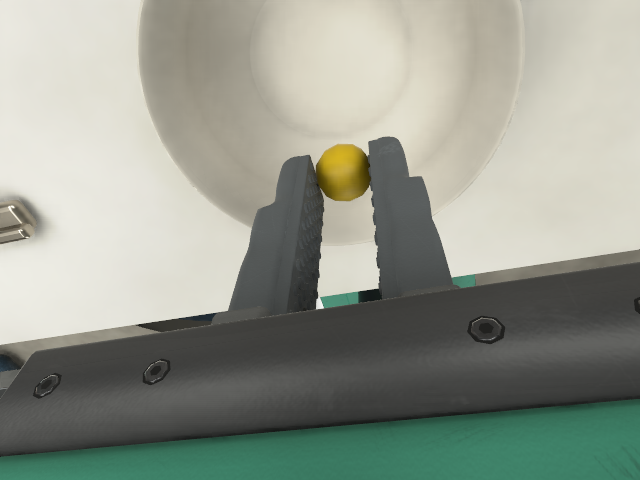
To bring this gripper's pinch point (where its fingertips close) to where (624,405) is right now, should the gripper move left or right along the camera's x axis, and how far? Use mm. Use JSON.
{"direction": "right", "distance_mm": 25}

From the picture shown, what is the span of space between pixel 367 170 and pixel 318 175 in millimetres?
17

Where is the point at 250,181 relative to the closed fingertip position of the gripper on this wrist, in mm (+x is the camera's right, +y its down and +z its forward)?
(-52, -13, 116)

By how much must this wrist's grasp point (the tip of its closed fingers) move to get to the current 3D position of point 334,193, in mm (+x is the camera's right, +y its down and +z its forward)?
(-4, 8, -8)

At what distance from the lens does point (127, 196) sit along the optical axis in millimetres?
329

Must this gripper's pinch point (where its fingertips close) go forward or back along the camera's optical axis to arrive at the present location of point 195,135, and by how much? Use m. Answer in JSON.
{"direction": "forward", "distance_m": 0.092}

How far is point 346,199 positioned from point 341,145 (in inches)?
0.72

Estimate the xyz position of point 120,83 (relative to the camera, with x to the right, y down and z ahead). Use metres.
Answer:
(-0.129, -0.101, 0.275)

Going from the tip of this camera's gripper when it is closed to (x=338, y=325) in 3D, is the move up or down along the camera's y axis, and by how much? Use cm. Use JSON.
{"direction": "down", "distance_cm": 3.7}

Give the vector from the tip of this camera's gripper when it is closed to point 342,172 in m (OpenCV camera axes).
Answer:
(-0.002, 0.002, -0.013)

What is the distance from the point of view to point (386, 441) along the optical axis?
49mm

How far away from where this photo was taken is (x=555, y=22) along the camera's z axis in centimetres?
24.1

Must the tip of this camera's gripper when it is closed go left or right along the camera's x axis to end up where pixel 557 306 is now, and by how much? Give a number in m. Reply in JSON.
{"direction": "right", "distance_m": 0.023}

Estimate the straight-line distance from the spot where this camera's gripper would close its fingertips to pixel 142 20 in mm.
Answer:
118

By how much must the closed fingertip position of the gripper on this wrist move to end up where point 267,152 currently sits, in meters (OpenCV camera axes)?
(-0.043, -0.033, 0.128)

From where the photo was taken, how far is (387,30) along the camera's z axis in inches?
9.50

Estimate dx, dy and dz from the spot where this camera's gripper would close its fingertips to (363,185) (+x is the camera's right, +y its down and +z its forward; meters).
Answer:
(0.006, 0.006, -0.008)

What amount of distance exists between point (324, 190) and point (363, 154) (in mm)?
18

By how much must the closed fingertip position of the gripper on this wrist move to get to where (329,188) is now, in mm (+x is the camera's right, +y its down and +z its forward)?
(-6, 7, -9)

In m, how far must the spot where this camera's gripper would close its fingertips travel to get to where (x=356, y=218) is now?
0.116
